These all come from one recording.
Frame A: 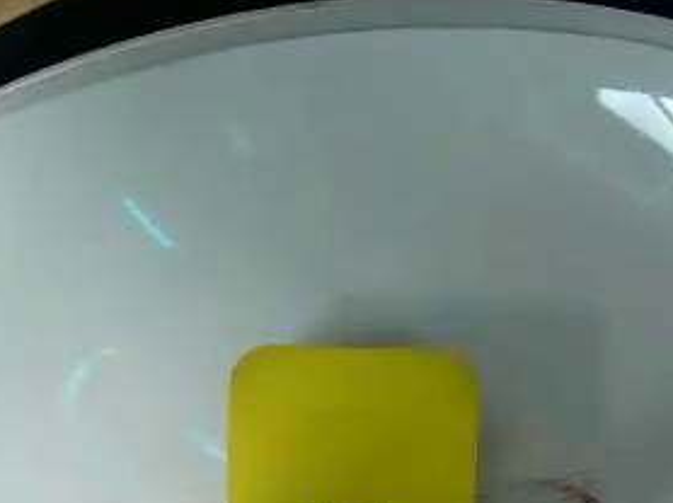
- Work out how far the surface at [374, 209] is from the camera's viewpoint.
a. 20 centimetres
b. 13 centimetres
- b. 13 centimetres
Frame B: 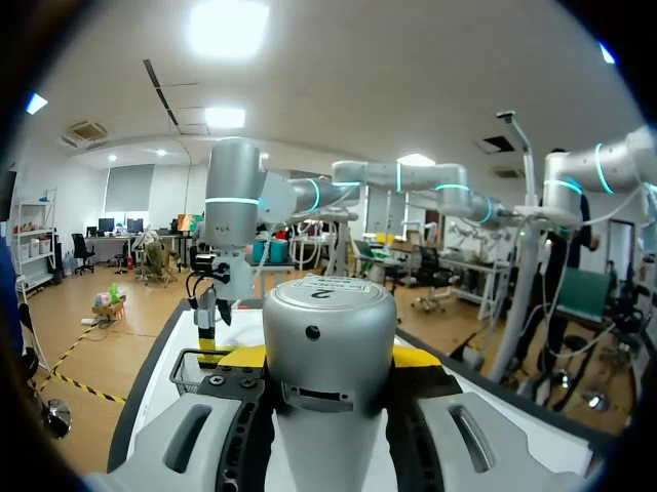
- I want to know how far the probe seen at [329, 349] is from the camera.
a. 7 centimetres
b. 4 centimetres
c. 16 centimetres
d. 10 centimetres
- a. 7 centimetres
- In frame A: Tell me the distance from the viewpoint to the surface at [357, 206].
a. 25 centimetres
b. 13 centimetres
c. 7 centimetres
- b. 13 centimetres
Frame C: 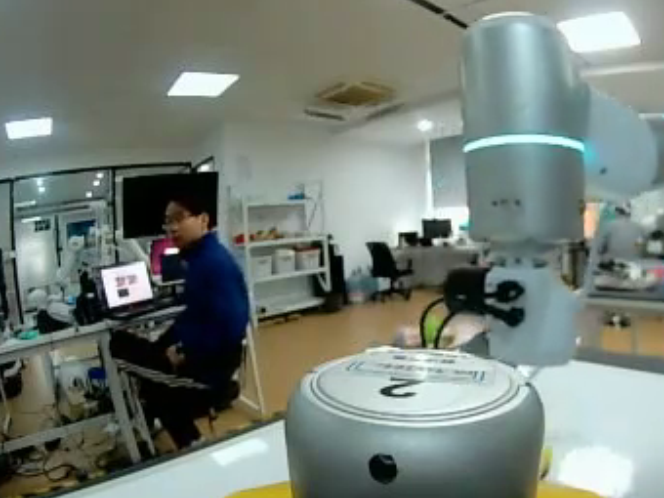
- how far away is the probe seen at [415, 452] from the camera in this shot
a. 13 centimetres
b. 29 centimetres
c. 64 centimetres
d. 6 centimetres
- d. 6 centimetres
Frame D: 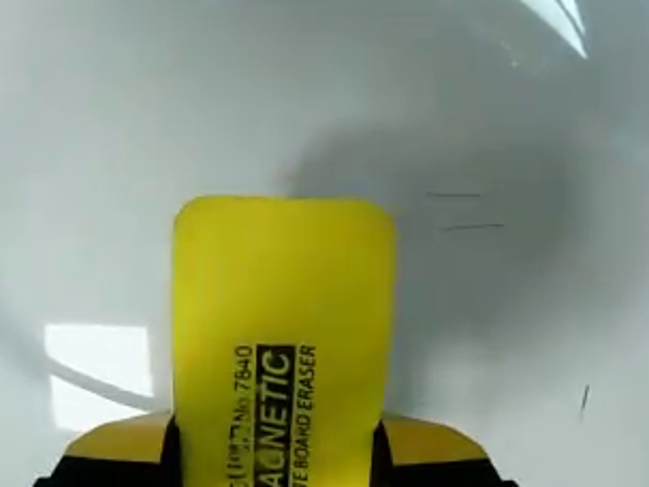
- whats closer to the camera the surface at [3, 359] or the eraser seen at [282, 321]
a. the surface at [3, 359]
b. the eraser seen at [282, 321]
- b. the eraser seen at [282, 321]
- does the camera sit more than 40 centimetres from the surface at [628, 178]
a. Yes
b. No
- b. No
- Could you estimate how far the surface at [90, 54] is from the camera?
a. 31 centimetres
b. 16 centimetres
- b. 16 centimetres
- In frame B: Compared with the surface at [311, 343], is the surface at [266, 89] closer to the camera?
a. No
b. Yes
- a. No
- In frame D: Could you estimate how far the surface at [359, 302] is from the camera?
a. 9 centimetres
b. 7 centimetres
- a. 9 centimetres
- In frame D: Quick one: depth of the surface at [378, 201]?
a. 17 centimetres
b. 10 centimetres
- a. 17 centimetres
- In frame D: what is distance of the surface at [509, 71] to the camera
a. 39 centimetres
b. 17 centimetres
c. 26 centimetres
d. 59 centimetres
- b. 17 centimetres
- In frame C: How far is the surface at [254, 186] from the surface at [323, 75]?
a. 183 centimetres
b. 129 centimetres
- a. 183 centimetres
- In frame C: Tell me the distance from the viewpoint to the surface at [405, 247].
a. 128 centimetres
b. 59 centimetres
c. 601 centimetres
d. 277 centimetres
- c. 601 centimetres
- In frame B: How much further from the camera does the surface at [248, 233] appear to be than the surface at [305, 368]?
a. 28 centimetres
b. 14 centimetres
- a. 28 centimetres
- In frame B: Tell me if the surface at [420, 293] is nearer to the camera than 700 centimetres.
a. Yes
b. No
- a. Yes
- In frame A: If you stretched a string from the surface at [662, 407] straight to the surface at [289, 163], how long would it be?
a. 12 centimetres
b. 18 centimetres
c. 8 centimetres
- a. 12 centimetres
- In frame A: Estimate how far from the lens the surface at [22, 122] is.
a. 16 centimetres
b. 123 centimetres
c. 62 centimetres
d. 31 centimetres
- a. 16 centimetres
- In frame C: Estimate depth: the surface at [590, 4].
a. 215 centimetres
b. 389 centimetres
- a. 215 centimetres
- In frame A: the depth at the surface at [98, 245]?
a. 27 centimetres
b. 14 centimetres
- b. 14 centimetres
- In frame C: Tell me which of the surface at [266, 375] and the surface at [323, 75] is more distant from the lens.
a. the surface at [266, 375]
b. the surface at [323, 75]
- b. the surface at [323, 75]
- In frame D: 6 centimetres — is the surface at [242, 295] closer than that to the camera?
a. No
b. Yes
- a. No
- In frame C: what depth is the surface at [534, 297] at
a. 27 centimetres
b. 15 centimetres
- a. 27 centimetres
